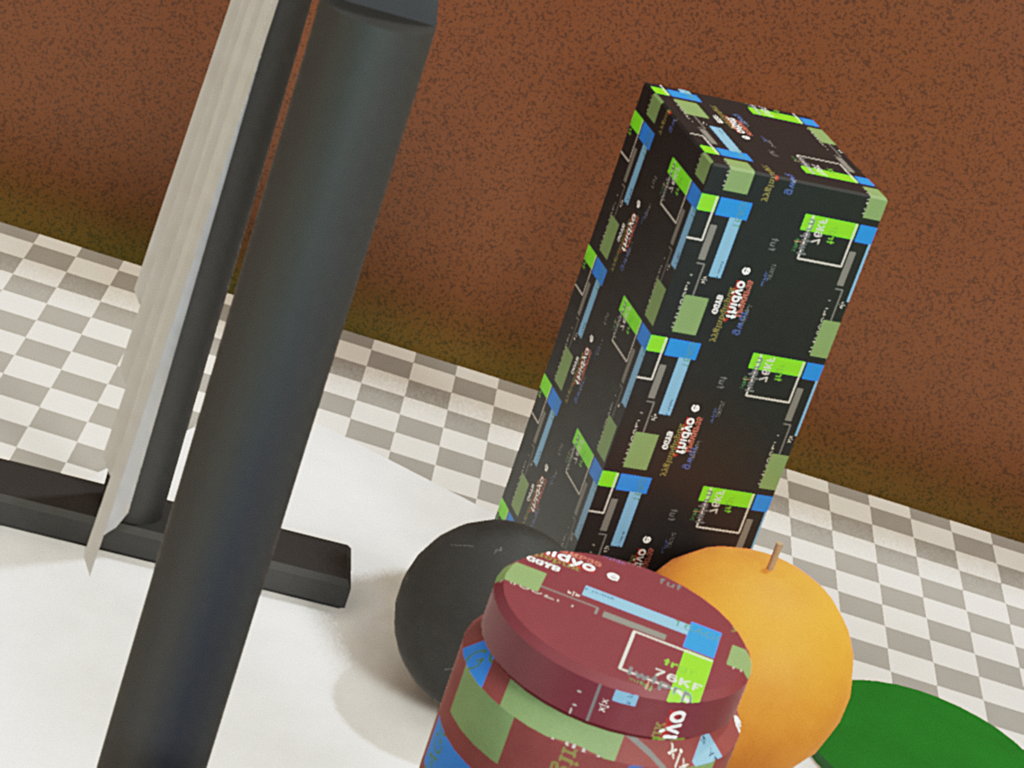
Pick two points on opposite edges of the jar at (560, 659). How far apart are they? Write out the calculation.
Actual size ~ 7.7 cm
Endpoints: (456, 659), (750, 659)
Size in pixels = 750 - 456 = 294 px
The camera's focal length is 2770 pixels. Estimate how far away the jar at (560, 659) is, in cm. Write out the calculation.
Depth = focal length * actual size / size in pixels = 2770 * 7.7 / 294 = 72.5 cm
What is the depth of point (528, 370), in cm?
124.9
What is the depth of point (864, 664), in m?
1.059
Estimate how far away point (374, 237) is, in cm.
123.0
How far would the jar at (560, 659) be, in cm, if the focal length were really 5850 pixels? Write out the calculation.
Depth = focal length * actual size / size in pixels = 5850 * 7.7 / 294 = 153.2 cm
